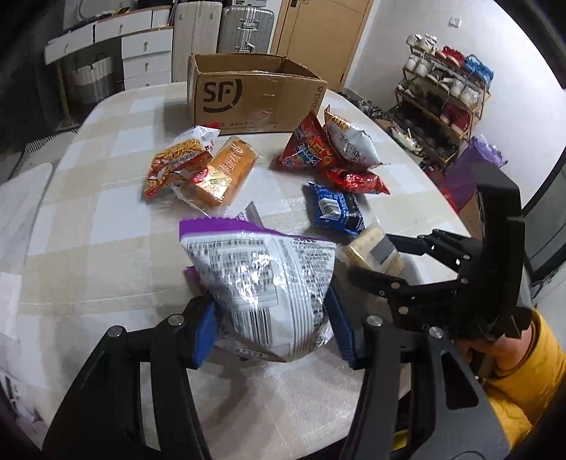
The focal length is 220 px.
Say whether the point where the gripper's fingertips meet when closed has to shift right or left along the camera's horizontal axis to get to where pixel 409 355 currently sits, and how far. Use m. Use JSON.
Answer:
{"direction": "right", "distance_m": 0.048}

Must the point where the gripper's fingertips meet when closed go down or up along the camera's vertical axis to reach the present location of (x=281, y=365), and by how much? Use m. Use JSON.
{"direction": "down", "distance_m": 0.085}

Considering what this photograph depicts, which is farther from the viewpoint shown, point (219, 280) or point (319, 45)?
point (319, 45)

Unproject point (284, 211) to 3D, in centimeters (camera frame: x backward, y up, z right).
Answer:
(-26.5, 1.6, 1.0)

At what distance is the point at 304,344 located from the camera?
9.3 cm

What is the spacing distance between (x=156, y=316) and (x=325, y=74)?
9.557 ft

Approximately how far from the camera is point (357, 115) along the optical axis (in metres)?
0.59

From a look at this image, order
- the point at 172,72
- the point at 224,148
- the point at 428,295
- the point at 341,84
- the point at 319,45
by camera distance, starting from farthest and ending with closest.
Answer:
the point at 341,84 → the point at 319,45 → the point at 172,72 → the point at 224,148 → the point at 428,295

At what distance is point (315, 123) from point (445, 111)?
6.885ft

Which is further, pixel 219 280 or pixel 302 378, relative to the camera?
pixel 302 378

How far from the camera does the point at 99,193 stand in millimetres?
219

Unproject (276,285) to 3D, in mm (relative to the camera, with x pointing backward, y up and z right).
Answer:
(-91, -26, 0)

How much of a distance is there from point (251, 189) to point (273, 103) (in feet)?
0.55

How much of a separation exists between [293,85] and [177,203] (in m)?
0.26

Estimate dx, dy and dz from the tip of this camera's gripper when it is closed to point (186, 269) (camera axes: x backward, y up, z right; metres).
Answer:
(-0.063, -0.008, -0.086)

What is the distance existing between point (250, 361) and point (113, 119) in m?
0.52

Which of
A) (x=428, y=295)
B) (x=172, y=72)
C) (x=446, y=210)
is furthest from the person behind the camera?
(x=172, y=72)

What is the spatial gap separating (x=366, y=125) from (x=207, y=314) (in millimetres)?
650

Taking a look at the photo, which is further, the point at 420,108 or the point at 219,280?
the point at 420,108

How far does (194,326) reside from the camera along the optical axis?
0.07m

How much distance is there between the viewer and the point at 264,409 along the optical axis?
13.0cm

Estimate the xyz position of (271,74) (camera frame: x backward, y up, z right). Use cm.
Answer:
(-27.9, 23.1, -0.8)

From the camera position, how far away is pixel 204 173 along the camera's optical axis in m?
0.22

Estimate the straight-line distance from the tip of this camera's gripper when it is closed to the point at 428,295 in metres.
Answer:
0.12

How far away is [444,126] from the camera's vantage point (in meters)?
1.44

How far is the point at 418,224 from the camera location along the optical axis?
316mm

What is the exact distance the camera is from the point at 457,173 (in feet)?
4.65
